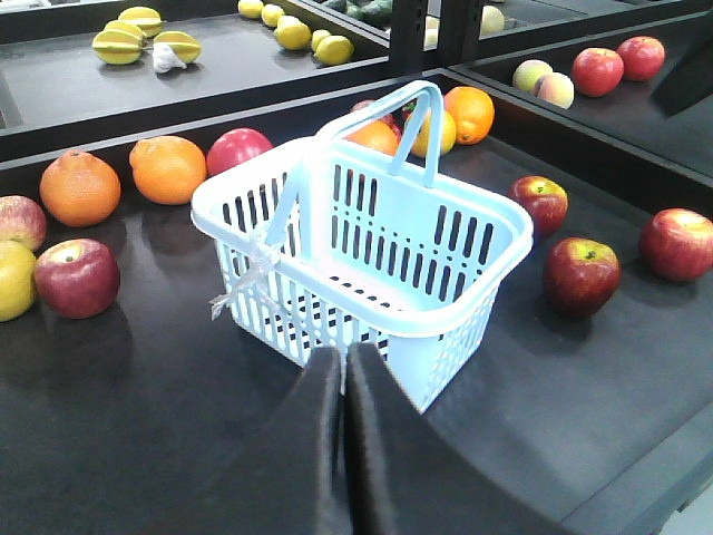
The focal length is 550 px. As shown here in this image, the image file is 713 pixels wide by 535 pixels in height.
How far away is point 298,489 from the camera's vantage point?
66mm

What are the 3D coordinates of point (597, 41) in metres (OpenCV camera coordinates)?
(0.569, -0.456, 1.237)

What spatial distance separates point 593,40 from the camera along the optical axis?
1231 millimetres

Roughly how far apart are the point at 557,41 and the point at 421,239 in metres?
0.956

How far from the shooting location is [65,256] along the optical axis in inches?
22.33

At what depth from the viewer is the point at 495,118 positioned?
3.111ft

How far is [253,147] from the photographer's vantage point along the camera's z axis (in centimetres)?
73.9

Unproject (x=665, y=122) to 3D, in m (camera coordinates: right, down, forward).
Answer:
(0.598, -0.229, 1.027)

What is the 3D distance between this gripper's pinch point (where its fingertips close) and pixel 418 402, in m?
0.366

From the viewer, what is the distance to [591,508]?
1.172 feet

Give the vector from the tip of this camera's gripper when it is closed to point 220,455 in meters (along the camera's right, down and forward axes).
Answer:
(-0.102, 0.143, 0.337)

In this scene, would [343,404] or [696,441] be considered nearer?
[343,404]

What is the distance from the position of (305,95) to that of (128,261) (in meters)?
0.490

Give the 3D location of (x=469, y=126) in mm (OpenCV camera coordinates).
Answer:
(203, -192, 886)

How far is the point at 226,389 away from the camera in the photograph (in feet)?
1.677

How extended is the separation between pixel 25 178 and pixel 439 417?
23.53 inches

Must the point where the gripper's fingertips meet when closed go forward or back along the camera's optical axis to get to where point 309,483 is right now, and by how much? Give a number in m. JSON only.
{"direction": "back", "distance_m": 0.053}

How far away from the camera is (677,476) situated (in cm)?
37.8

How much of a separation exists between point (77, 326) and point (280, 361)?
221 millimetres

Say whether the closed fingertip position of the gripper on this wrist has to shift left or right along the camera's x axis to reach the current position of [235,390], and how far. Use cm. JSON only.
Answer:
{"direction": "left", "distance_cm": 10.0}

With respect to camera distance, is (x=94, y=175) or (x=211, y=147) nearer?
(x=94, y=175)

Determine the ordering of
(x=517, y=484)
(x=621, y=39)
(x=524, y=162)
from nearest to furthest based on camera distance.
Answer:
(x=517, y=484)
(x=524, y=162)
(x=621, y=39)

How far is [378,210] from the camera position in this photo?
1.932 ft

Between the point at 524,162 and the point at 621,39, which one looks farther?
the point at 621,39

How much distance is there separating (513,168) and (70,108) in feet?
2.629

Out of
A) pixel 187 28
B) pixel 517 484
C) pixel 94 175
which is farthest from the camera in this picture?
pixel 187 28

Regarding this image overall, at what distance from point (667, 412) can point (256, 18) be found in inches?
54.15
